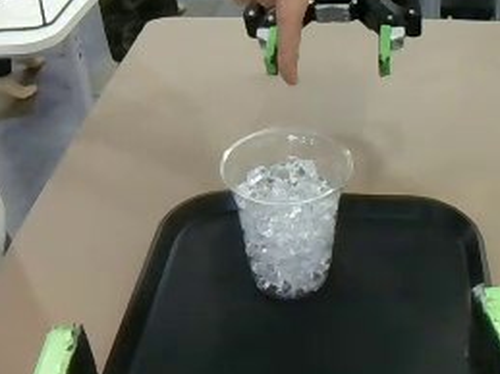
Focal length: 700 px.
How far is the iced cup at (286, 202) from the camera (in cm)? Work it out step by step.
Physical size ≈ 12.6 cm
Edges: (286, 130), (286, 297)
Size in pixels = 297 - 130 = 167 px
Depth = focal length × physical size / size in pixels = 700 × 12.6 / 167 = 52.8 cm
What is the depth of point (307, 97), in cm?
76.7
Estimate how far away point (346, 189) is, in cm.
62.9
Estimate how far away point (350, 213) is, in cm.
59.6
